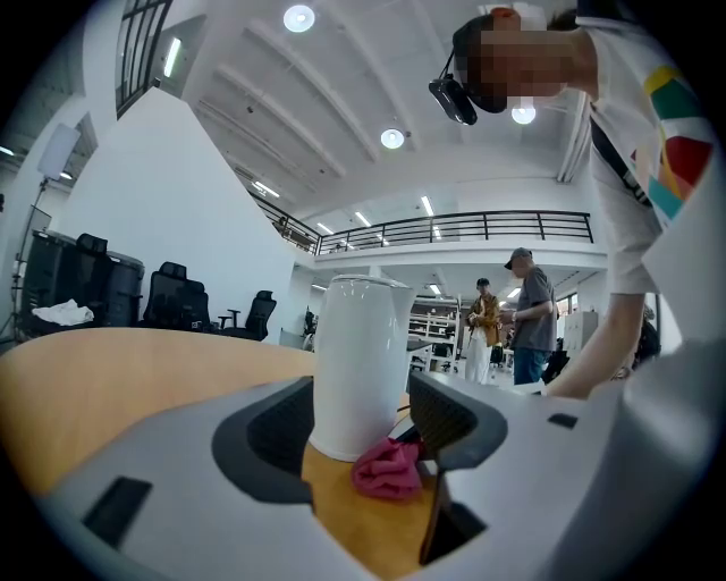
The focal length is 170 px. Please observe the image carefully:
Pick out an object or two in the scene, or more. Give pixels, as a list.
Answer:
- white kettle (361,364)

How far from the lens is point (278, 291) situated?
3283mm

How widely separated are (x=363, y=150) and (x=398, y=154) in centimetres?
120.0

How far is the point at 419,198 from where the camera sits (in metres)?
5.733

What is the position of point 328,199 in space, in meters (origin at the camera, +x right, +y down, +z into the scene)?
(-1.392, -3.818, 6.538)

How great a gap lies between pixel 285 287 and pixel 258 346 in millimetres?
2977

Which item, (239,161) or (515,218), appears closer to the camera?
(515,218)

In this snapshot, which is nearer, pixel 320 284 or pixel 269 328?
pixel 269 328

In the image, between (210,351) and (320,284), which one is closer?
(210,351)

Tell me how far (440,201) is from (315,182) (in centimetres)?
504.6

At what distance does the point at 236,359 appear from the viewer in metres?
0.506

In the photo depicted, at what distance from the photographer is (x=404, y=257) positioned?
13.960 ft

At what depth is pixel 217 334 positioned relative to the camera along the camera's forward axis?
1.686 metres

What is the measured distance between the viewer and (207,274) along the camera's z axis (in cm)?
205.5

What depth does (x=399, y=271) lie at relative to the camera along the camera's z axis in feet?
15.868

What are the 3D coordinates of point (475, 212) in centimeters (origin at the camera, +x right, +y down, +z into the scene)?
(277.7, -191.6, 352.2)

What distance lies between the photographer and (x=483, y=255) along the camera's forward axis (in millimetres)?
3255

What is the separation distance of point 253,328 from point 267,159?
20.909 feet
